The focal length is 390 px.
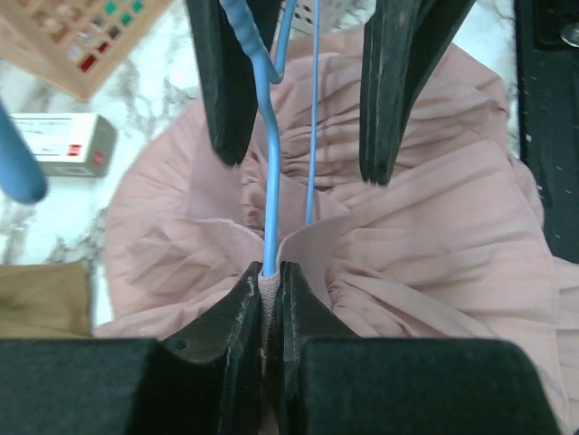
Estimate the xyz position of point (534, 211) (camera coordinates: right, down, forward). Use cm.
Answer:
(19.2, -0.5, 30.2)

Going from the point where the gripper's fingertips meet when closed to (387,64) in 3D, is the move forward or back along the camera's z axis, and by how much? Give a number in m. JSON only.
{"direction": "back", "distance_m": 0.059}

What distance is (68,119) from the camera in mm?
386

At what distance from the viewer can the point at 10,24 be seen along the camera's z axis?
340 millimetres

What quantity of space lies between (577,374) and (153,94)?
451 millimetres

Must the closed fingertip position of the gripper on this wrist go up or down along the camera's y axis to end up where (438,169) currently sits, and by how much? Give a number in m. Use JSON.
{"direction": "up", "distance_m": 0.058}

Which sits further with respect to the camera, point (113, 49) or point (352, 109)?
point (113, 49)

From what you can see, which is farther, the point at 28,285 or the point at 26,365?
the point at 28,285

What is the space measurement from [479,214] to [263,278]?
23.0 centimetres

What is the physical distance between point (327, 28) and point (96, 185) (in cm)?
28.6

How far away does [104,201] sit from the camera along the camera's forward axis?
0.386 meters

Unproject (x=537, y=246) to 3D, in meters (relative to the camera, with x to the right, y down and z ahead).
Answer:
(0.180, 0.021, 0.279)

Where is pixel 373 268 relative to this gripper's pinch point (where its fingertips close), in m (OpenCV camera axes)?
(0.063, 0.015, 0.122)

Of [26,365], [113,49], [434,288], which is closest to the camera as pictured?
[26,365]

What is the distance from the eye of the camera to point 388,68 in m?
0.090

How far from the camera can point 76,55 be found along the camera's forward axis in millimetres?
404

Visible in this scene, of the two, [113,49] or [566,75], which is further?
[113,49]

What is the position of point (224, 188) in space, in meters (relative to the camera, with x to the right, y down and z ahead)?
(-0.048, -0.022, 0.292)

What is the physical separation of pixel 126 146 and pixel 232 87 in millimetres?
335

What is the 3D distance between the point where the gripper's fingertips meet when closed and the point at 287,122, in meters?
0.207

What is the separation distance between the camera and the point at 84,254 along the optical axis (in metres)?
0.371

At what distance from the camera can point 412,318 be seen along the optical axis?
0.770 ft

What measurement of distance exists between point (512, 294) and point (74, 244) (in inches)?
14.93

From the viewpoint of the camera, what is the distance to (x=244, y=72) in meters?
0.116

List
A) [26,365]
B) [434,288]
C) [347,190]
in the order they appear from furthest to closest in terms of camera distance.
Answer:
[347,190]
[434,288]
[26,365]

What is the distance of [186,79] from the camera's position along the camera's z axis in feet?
1.392

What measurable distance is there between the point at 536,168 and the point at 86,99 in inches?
17.97
